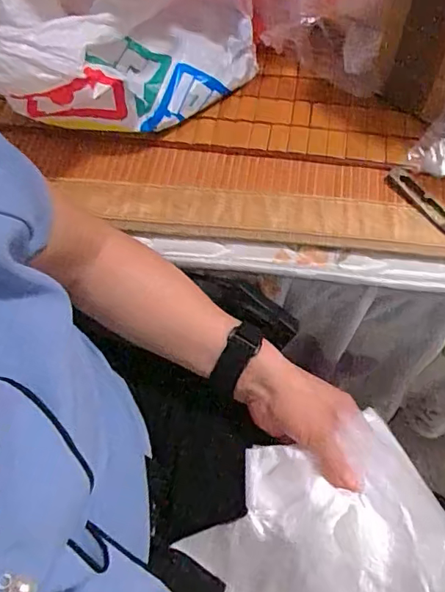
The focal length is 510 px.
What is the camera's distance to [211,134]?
49.7 cm

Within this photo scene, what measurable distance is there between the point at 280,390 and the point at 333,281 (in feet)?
0.348

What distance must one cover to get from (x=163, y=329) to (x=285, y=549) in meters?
0.195

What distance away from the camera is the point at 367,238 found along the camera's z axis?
0.442m

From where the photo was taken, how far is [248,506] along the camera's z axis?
42.3 centimetres

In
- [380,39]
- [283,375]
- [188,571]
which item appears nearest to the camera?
[188,571]

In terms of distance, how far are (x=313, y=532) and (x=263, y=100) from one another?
397 mm

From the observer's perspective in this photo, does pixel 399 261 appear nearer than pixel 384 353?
Yes

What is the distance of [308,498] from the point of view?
16.21 inches

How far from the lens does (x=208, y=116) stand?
0.509m

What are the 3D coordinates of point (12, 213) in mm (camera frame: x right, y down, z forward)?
(-94, -37, 230)

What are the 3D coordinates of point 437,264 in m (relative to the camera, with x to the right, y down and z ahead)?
(0.185, -0.028, 0.435)

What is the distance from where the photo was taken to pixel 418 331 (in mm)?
483

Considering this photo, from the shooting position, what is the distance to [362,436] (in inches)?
16.54

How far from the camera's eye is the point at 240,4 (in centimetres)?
47.7

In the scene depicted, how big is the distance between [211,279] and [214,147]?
0.436 ft

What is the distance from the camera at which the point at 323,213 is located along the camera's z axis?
448 millimetres

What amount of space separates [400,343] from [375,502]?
6.23 inches

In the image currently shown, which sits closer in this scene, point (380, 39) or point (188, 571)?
point (188, 571)

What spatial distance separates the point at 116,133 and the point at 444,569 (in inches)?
18.09

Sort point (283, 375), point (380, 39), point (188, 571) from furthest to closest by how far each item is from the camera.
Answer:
point (380, 39)
point (283, 375)
point (188, 571)

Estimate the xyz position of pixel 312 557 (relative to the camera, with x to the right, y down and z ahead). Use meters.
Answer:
(0.068, 0.196, 0.407)

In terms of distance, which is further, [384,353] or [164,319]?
[384,353]
